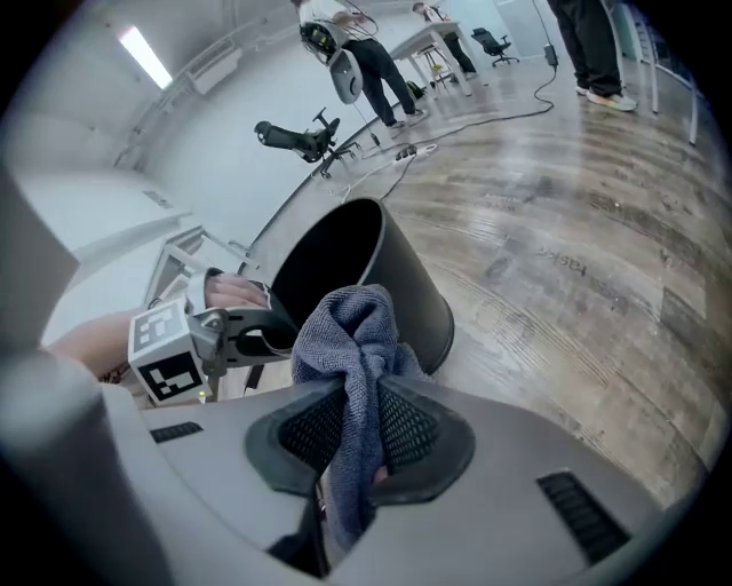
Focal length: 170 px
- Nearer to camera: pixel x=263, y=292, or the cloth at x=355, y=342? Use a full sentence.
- Comparing how far pixel x=263, y=292 and the cloth at x=355, y=342 are from the camera, the nearer is the cloth at x=355, y=342.
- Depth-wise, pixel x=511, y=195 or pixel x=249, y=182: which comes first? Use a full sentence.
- When pixel x=511, y=195 and pixel x=249, y=182 are compared by distance to the camera, the closer is pixel x=511, y=195.
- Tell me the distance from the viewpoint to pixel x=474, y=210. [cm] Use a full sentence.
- Pixel x=474, y=210 appears at a camera distance of 40 cm.
